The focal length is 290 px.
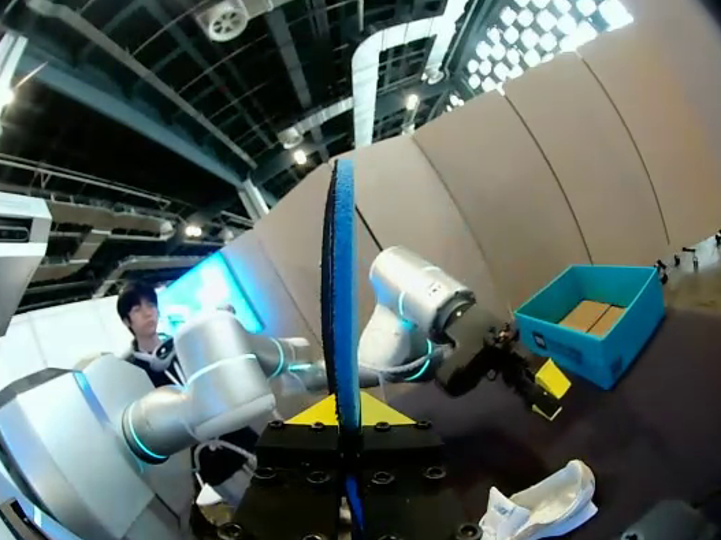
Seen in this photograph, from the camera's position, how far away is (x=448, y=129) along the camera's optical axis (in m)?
1.839

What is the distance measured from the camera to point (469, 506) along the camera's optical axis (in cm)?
38.1

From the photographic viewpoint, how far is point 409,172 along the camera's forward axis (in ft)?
6.143

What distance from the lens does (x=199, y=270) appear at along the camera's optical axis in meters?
1.802

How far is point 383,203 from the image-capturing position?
1.767 metres

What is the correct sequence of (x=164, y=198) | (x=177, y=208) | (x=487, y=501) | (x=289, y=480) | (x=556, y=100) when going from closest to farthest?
(x=289, y=480) → (x=487, y=501) → (x=556, y=100) → (x=164, y=198) → (x=177, y=208)

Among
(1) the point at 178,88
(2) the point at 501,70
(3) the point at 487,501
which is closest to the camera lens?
(3) the point at 487,501

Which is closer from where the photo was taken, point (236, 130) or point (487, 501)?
point (487, 501)

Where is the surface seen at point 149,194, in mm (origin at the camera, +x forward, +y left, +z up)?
(4554, 4229, 1608)

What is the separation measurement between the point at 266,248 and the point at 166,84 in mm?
3458

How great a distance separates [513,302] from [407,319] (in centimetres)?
191.0

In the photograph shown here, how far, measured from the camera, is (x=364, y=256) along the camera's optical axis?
1.730 m

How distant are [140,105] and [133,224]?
8.766ft

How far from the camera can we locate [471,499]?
39.6 cm

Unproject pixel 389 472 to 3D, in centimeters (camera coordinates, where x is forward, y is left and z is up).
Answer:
(6.9, -0.9, -5.9)

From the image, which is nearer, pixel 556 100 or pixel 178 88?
pixel 556 100

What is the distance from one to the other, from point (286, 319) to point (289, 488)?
2112 mm

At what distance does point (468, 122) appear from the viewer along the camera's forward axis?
1777 millimetres

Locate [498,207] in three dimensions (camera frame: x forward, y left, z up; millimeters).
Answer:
(1867, -989, 462)

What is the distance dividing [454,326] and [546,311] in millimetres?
627

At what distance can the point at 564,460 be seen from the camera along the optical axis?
1.140 ft

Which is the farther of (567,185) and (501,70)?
(501,70)

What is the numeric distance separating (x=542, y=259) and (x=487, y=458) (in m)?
1.796
